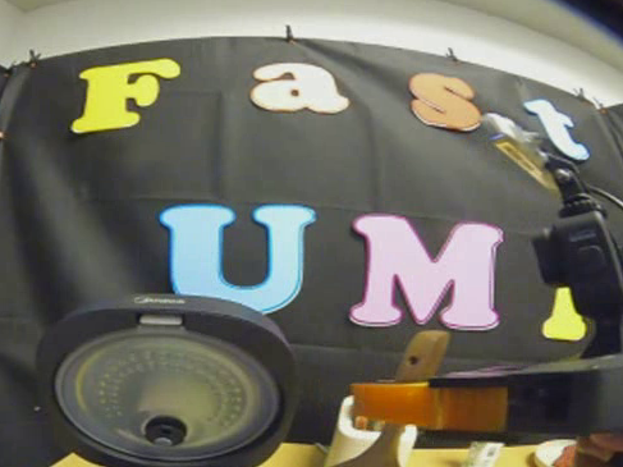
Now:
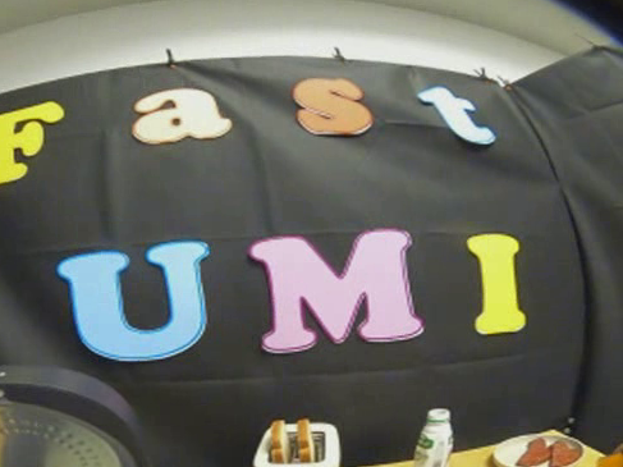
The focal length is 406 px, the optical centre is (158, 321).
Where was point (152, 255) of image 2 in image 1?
[259, 214]
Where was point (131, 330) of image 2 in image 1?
[226, 284]
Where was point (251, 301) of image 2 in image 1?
[347, 272]
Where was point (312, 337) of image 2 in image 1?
[398, 314]
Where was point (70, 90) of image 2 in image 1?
[188, 50]
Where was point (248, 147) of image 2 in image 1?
[363, 127]
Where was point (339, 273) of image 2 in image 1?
[433, 257]
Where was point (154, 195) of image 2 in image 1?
[266, 158]
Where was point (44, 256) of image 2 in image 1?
[147, 202]
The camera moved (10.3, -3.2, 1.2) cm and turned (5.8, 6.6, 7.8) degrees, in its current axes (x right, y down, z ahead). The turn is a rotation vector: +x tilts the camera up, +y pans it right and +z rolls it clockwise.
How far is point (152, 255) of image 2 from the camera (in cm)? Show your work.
In image 1: (259, 214)
Lens distortion: too large to triangulate
Depth ≈ 88.0 cm
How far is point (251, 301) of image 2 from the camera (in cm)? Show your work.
In image 1: (347, 272)
Lens distortion: too large to triangulate
Depth ≈ 83.8 cm
